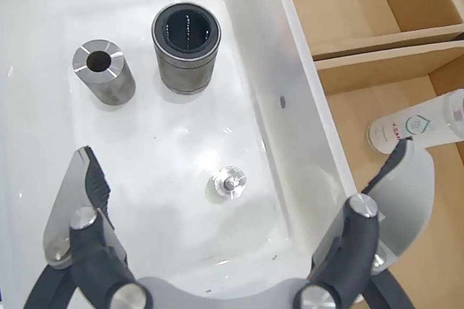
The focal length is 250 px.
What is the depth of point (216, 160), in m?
0.238
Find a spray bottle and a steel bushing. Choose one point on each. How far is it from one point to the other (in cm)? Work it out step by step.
Spray bottle: pixel (449, 115), depth ≈ 17.8 cm
Steel bushing: pixel (103, 73), depth ≈ 19.0 cm
Gap in the image plane ≈ 26.2 cm
Depth gap = 19.0 - 17.8 = 1.2 cm
Straight-line distance = √(gap in the image plane² + depth gap²) = √(26.2² + 1.2²) = 26.2 cm
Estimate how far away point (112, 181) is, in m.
0.220
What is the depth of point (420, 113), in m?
0.202
